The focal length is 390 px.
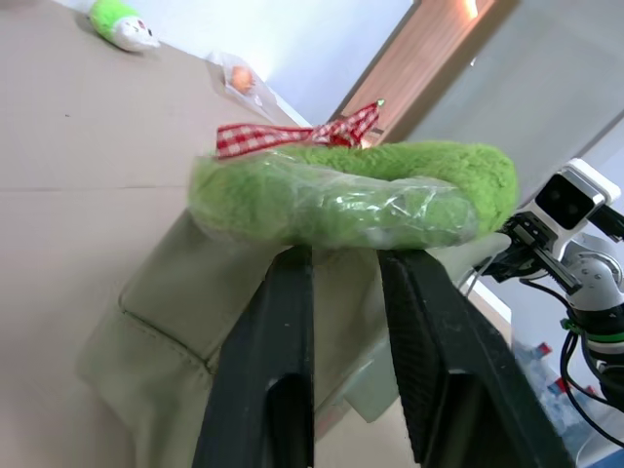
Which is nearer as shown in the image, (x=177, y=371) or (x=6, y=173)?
(x=177, y=371)

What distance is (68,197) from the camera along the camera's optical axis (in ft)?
0.897

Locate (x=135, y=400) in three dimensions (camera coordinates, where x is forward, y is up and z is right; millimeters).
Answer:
(148, -65, -70)

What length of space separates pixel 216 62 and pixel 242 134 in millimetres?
759

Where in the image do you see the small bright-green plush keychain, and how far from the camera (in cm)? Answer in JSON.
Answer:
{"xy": [351, 200], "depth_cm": 7.7}

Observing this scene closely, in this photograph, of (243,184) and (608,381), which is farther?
(608,381)

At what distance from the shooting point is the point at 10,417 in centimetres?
15.4

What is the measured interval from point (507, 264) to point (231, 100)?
53.3 centimetres

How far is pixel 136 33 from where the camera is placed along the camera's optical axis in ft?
1.699

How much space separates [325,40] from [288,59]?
13.5cm

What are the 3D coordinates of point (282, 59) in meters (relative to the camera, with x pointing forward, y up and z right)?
(0.950, 0.430, -0.079)

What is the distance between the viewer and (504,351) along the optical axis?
0.204 feet

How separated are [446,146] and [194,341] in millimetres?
103

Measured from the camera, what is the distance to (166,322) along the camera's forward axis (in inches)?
5.20

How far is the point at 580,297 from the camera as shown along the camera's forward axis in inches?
14.73

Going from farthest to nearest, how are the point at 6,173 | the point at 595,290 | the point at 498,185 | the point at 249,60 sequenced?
the point at 249,60 → the point at 595,290 → the point at 6,173 → the point at 498,185

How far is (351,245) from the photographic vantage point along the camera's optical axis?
0.081 meters

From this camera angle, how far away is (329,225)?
3.03 inches
